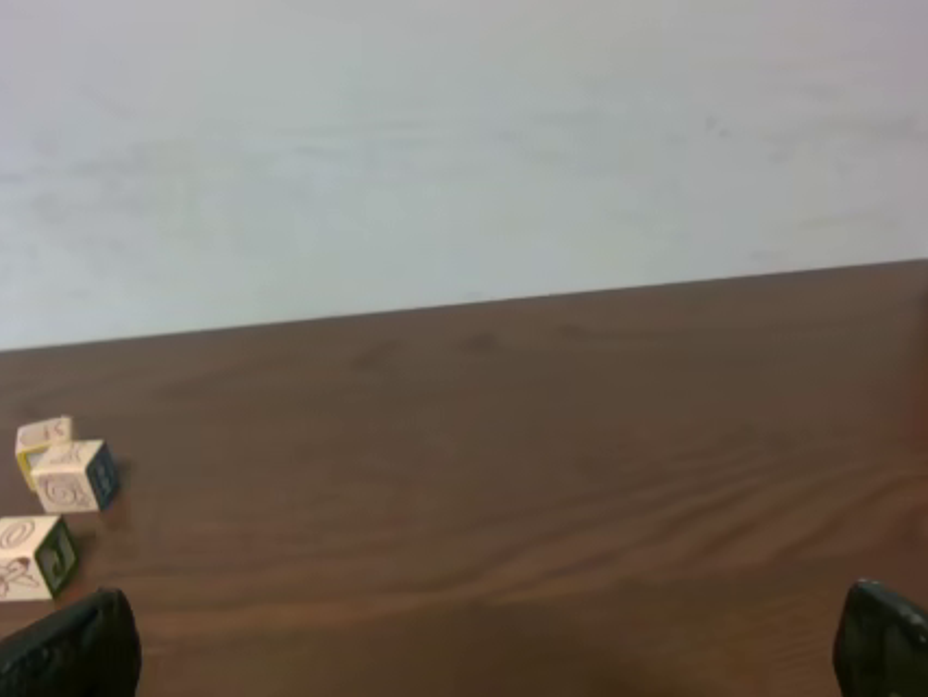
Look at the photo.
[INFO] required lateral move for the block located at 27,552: left
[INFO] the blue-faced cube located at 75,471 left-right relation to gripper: left
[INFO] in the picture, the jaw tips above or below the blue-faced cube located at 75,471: below
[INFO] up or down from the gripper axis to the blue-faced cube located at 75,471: down
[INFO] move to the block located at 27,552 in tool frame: 8.2 inches left; 5.2 inches down; 7.5 inches forward
